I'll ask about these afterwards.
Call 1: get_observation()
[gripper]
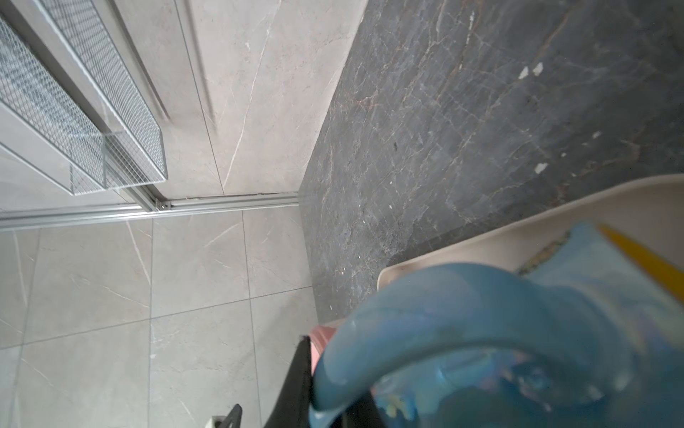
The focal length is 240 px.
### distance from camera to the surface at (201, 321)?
approx. 653 millimetres

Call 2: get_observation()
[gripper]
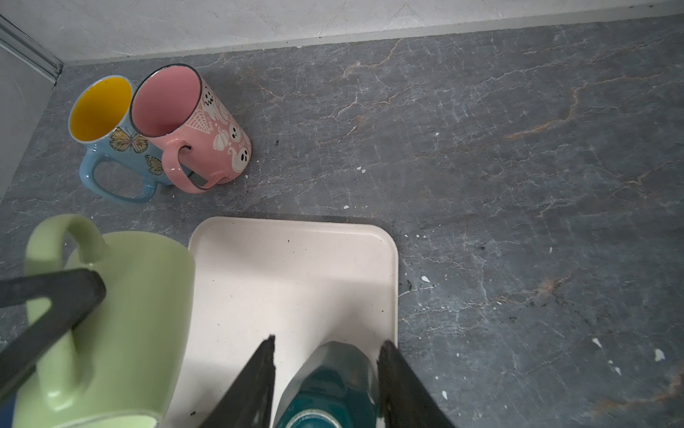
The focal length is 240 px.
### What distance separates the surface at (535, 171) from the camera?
approx. 284 millimetres

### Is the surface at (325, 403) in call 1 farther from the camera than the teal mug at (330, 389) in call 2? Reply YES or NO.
NO

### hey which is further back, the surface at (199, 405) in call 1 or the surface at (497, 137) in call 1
the surface at (199, 405) in call 1

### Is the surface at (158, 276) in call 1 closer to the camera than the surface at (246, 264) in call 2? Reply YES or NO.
NO

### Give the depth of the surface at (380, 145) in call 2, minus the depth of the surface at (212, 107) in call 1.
-110 millimetres

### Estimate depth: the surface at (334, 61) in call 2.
approx. 380 millimetres

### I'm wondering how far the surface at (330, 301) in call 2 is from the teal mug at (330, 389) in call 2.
approx. 113 millimetres

